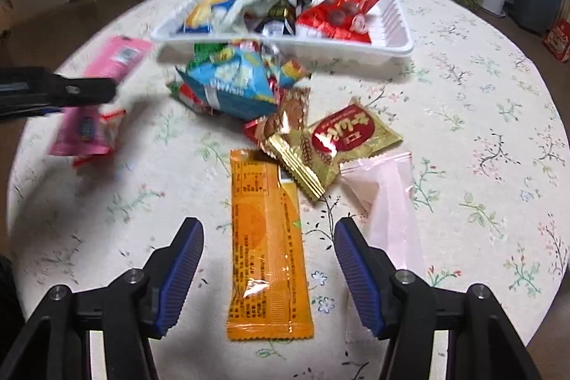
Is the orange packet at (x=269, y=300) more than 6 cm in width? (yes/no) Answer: no
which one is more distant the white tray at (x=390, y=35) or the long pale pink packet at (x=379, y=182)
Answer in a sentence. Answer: Ranking the white tray at (x=390, y=35) and the long pale pink packet at (x=379, y=182) by depth, the farther comes out as the white tray.
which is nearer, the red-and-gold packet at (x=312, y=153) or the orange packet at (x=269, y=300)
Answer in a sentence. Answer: Of the red-and-gold packet at (x=312, y=153) and the orange packet at (x=269, y=300), the shallower in depth is the orange packet.
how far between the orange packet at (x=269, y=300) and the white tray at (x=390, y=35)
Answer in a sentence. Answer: The direct distance between the orange packet at (x=269, y=300) and the white tray at (x=390, y=35) works out to 27.9 cm.
